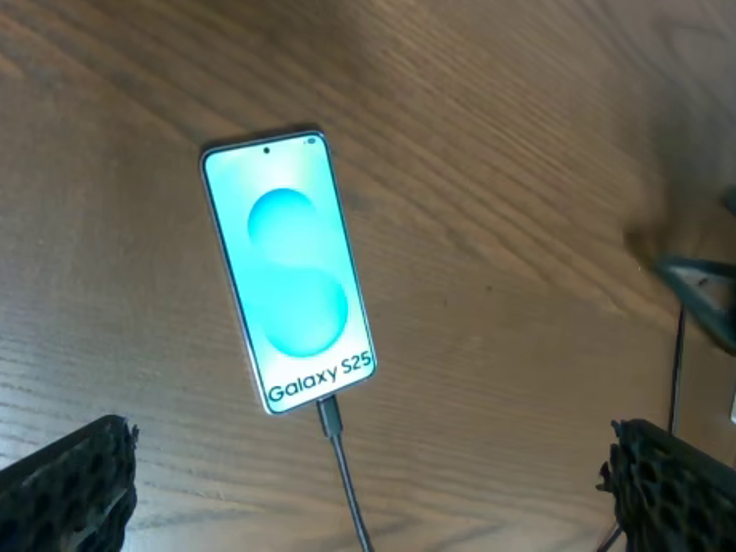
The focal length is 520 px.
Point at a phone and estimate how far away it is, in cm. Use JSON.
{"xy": [269, 179], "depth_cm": 27.5}
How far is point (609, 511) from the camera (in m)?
0.45
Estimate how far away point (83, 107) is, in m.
0.24
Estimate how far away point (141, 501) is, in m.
0.26
